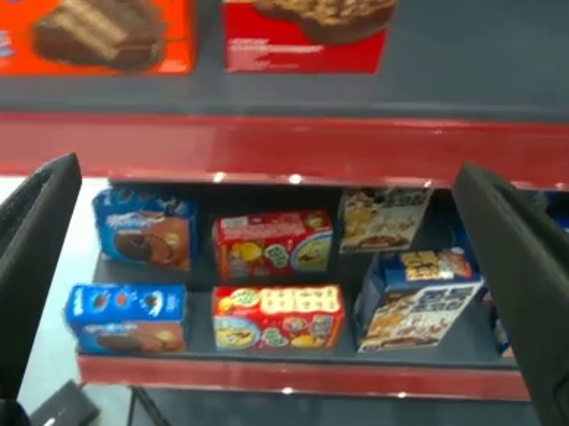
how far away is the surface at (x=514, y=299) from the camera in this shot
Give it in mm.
Around 109 mm.
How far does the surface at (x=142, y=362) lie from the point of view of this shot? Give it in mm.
That's 558 mm.
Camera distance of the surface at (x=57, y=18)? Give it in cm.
The depth is 25.6 cm.
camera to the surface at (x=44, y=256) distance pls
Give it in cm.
Maybe 10.1 cm.
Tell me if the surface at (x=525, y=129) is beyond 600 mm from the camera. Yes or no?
No
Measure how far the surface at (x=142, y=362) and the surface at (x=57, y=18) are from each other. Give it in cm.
Looks like 41.6 cm.
